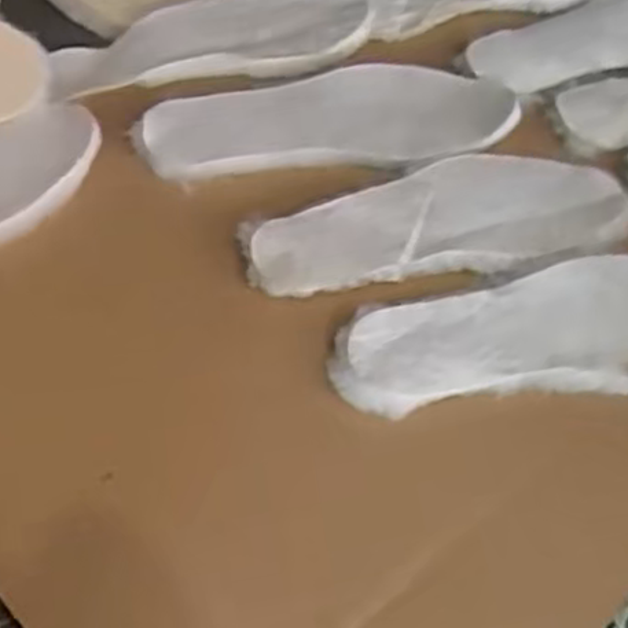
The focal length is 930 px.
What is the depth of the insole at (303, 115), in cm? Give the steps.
Edge pixels: (132, 133), (520, 106)
True size ≈ 29.3 cm
Size in the image = √((520 − 132)² + (133 − 106)²) = 389 px
Distance = focal length × true size / size in the image = 930 × 29.3 / 389 = 70.0 cm
